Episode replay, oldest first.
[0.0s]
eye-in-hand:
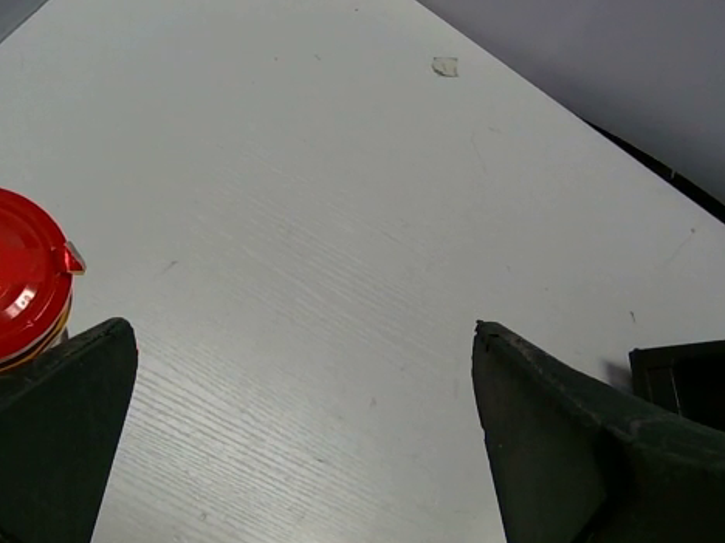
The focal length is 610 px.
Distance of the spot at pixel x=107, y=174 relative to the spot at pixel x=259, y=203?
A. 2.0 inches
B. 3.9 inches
B
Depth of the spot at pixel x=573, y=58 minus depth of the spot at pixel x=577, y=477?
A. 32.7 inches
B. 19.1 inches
B
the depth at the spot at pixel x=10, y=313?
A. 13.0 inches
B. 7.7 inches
B
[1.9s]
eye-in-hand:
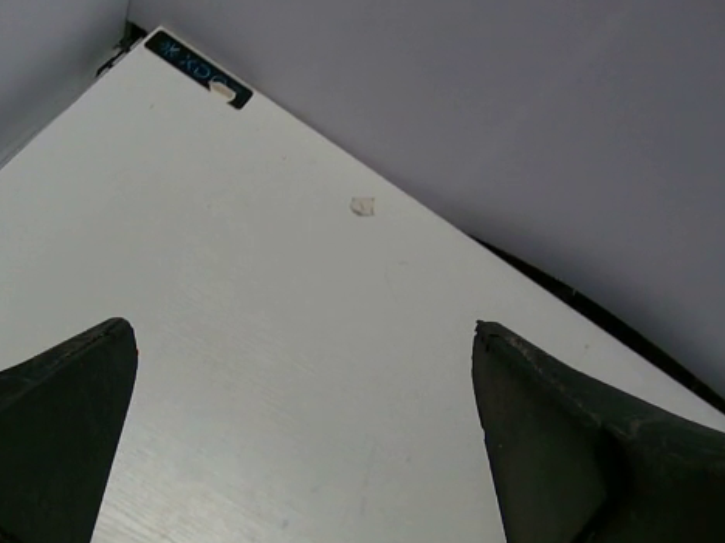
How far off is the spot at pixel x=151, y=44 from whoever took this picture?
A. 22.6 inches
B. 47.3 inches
A
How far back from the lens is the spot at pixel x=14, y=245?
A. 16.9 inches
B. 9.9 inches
A
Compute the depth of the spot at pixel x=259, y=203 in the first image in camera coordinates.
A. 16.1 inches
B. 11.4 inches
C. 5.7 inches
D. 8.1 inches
A
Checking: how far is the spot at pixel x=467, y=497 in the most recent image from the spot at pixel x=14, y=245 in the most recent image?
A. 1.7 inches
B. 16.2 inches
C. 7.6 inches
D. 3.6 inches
B
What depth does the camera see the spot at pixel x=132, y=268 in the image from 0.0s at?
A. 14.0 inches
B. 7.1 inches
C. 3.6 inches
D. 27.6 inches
A
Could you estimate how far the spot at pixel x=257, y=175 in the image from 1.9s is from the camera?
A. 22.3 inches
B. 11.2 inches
A
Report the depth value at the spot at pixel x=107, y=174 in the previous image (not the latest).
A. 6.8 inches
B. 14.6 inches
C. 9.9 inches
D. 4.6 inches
B
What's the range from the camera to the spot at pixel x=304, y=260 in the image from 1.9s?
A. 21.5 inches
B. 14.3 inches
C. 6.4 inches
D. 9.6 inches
A
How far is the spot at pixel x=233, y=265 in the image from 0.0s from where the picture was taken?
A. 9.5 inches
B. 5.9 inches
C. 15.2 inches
C
